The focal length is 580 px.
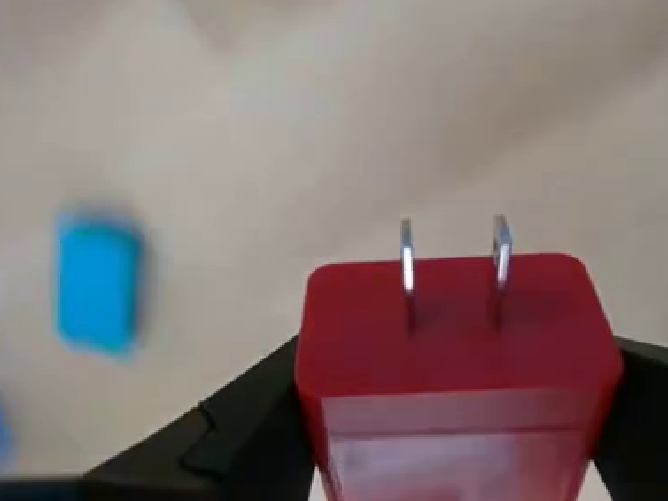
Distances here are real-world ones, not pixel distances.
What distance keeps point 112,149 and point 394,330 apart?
0.226m

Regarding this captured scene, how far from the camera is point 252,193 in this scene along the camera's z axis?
10.44 inches

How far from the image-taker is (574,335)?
7.9 cm

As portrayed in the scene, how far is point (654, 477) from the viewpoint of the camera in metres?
0.072

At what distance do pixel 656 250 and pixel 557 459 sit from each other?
0.183 metres

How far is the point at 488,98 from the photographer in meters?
0.225

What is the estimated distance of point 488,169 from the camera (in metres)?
0.236

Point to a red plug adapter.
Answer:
[452,395]

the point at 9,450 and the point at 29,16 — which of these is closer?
the point at 29,16

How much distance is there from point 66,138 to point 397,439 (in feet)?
0.810

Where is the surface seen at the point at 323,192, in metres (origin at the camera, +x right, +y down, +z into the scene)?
(-0.004, -0.026, 0.257)

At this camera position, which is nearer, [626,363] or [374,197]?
[626,363]

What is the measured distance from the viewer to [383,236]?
0.847 ft

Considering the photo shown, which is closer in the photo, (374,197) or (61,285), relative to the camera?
(374,197)

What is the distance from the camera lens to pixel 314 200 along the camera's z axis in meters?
0.259

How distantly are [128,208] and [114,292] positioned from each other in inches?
1.61

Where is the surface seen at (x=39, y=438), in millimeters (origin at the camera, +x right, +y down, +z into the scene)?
(-172, 111, 357)

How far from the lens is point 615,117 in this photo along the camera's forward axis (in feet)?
0.708
